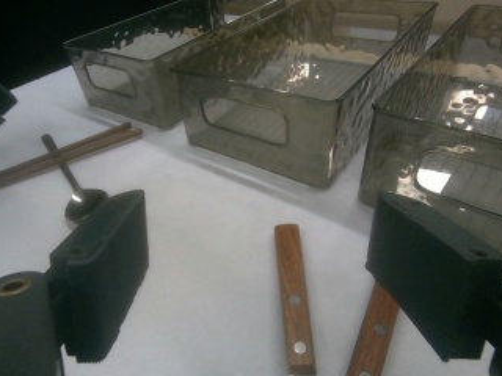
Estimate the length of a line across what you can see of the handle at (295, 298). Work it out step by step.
Actual size ≈ 1.4 cm
Opposite edges: (281, 300), (306, 298)
Size in pixels = √((306 - 281)² + (300 - 298)²) = 25 px
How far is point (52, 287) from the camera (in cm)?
6.4
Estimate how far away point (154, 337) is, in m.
0.19
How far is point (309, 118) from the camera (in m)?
0.23
